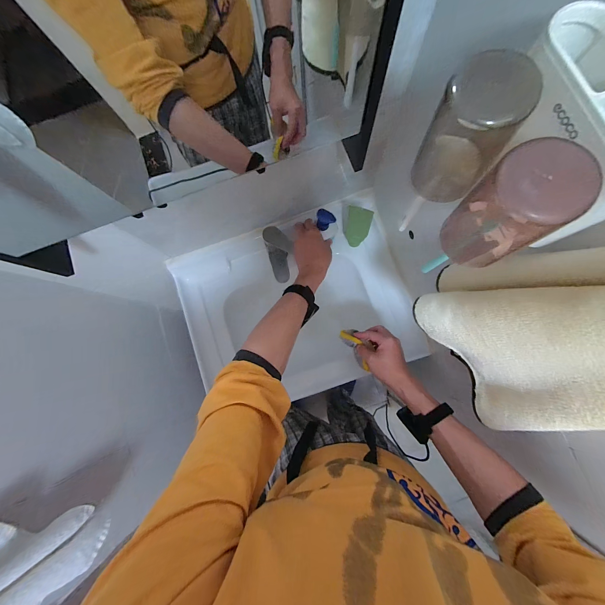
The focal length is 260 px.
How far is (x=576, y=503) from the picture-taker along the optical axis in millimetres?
378

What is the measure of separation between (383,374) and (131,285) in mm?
841

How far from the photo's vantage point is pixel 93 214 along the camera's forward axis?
0.82 meters

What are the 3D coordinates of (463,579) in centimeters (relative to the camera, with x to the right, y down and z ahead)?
(14.5, 25.1, 23.6)

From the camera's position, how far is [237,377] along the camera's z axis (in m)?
0.36

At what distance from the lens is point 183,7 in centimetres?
50.9

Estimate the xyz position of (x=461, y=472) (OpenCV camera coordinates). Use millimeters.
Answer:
(257, 275, 423)

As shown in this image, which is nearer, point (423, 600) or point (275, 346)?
point (423, 600)

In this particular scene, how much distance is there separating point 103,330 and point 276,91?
84.8 cm

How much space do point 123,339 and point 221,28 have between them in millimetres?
905

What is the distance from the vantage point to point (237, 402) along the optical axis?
0.33 metres

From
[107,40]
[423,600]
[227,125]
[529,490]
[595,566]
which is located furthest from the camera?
[227,125]

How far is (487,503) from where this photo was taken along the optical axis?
388 mm

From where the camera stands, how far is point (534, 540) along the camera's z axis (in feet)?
1.03

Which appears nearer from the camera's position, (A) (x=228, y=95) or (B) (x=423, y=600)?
(B) (x=423, y=600)

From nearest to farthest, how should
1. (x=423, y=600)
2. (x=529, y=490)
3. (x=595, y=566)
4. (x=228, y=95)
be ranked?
1. (x=423, y=600)
2. (x=595, y=566)
3. (x=529, y=490)
4. (x=228, y=95)

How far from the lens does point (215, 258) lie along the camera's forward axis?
756mm

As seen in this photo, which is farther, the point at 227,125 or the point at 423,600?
the point at 227,125

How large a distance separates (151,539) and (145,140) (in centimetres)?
214.5

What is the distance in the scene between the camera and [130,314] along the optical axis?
897 mm

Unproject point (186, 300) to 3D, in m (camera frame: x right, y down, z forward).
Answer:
(-0.331, -0.006, 0.746)

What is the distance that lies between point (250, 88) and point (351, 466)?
3.295 feet

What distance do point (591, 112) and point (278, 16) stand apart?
0.71 metres
